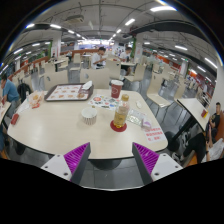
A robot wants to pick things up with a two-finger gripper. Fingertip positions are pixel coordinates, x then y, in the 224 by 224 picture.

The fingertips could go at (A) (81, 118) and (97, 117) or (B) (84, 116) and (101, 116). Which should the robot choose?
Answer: A

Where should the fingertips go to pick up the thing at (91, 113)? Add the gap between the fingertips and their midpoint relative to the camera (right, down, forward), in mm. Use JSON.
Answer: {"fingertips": [[81, 117], [97, 116]], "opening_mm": 90, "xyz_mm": [-123, 31, 459]}

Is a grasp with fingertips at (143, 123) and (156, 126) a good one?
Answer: No

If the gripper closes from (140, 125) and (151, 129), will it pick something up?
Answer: Yes

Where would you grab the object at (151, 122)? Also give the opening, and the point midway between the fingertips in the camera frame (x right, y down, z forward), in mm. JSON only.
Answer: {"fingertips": [[140, 122], [152, 125]], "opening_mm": 82, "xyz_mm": [203, 75, 494]}

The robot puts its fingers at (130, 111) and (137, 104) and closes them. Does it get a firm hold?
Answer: No

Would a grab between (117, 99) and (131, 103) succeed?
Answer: Yes

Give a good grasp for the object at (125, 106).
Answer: [[116, 101], [131, 103]]

